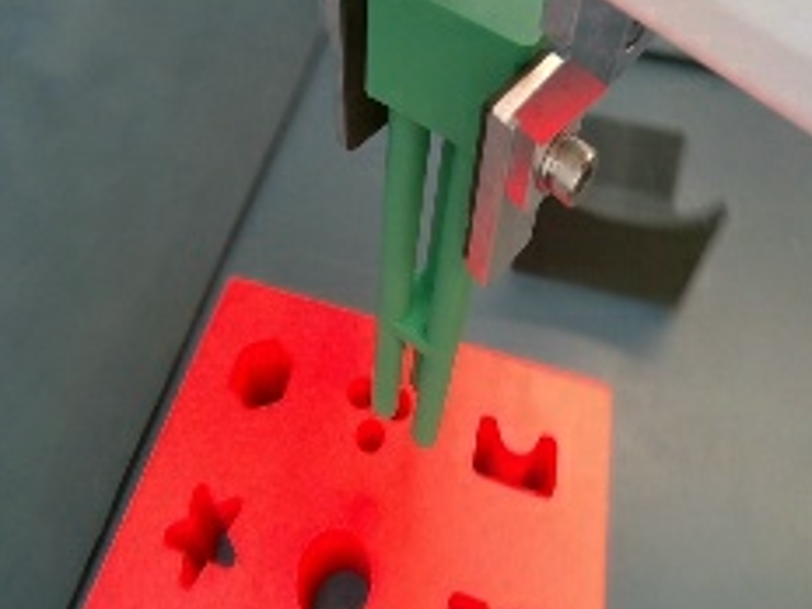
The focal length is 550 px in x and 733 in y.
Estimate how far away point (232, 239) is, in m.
0.420
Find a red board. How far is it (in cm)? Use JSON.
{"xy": [271, 474], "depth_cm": 28.0}
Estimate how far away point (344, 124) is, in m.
0.151
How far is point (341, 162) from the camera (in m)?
0.459
